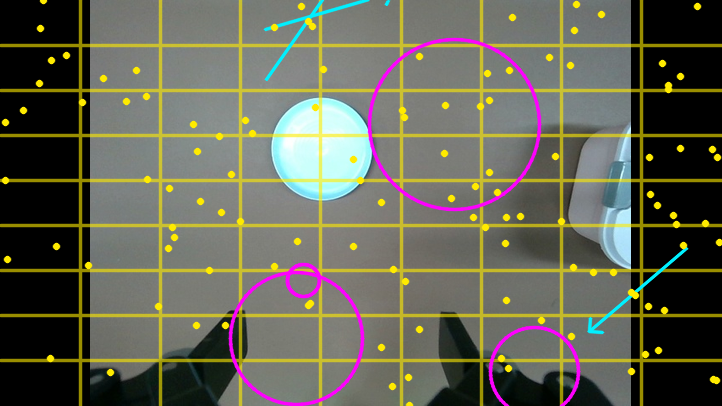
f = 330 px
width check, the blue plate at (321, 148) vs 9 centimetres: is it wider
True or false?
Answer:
true
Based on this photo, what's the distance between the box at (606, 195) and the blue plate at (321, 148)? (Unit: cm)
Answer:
approximately 45.6 centimetres
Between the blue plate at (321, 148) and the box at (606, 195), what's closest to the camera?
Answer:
the box
